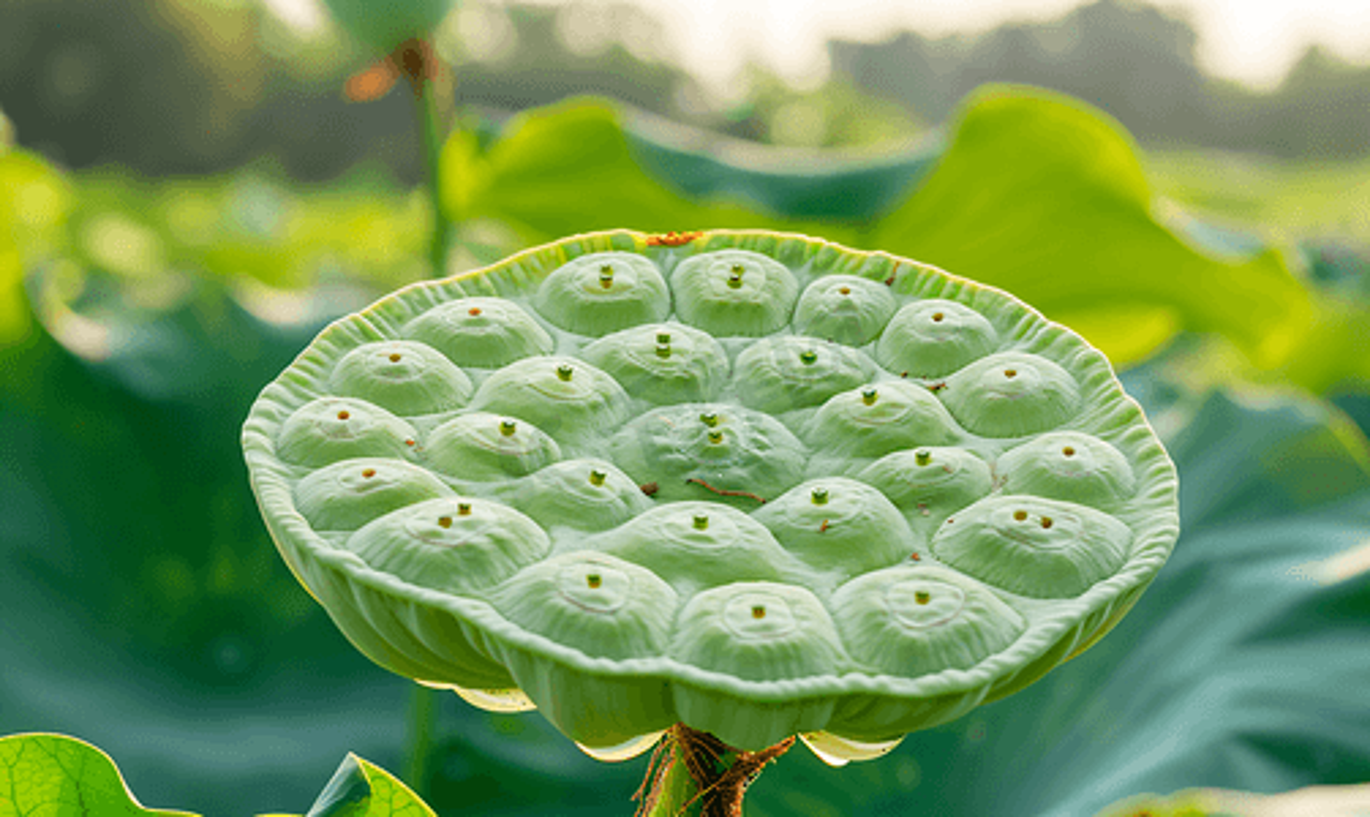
Longest side of the lotus seed pod seen at 709,486 — how long?
[A] 4.3 inches
[B] 6.7 inches
-> A
How far off is the lotus seed pod seen at 709,486 from whoever took this picture?
[A] 15.6 inches
[B] 7.5 inches
[C] 32.1 inches
-> B
